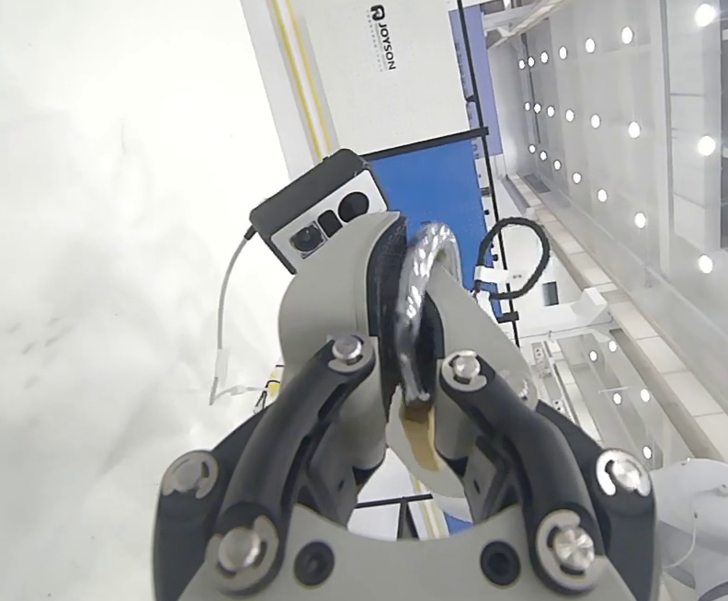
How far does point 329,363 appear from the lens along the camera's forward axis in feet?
0.313

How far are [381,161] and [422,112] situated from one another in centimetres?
42.2

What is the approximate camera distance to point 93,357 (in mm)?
307

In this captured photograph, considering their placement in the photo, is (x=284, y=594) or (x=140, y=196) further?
(x=140, y=196)

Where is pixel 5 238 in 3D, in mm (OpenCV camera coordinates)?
(-198, -34, 255)

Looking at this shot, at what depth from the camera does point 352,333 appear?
0.110m

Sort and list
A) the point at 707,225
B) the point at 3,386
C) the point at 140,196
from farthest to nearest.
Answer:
1. the point at 707,225
2. the point at 140,196
3. the point at 3,386

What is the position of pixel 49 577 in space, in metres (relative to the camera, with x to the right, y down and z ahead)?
(-0.174, 0.153, 0.262)

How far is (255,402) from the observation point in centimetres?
51.7

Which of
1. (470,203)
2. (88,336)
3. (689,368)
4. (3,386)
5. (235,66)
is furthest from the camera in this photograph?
(689,368)

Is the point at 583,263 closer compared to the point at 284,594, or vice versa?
the point at 284,594

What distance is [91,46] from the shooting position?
32.4 centimetres

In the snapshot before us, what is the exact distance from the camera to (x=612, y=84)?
5772 millimetres

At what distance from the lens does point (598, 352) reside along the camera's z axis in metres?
6.446

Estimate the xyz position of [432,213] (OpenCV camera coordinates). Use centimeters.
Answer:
(47.0, -59.6, 296.5)

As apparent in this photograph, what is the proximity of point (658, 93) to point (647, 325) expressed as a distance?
10.757ft

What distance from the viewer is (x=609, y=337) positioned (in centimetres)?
629.8

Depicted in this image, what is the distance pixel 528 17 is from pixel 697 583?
7.922 meters

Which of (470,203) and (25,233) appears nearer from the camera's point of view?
(25,233)

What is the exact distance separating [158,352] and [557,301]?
721.1 cm

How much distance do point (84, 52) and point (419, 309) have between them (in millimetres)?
347

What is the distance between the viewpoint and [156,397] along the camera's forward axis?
0.362m

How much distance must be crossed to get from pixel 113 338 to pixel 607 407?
276.74 inches
